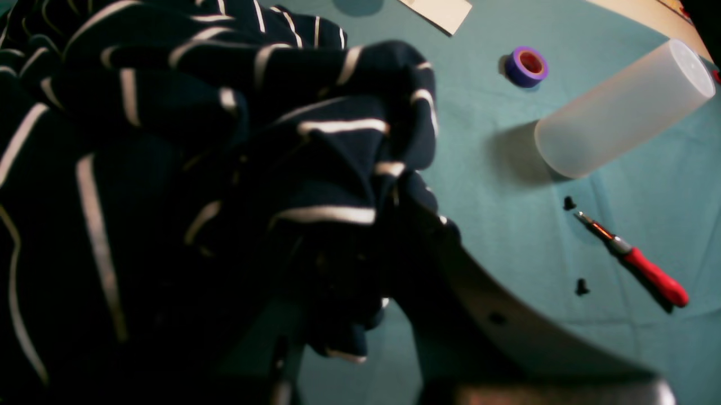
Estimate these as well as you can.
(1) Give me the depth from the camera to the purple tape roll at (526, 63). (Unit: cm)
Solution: 38.3 cm.
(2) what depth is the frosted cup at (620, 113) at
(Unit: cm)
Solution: 27.7 cm.
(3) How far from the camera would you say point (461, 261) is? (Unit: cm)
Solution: 7.0 cm.
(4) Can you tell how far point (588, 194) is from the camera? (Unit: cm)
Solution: 34.5 cm.
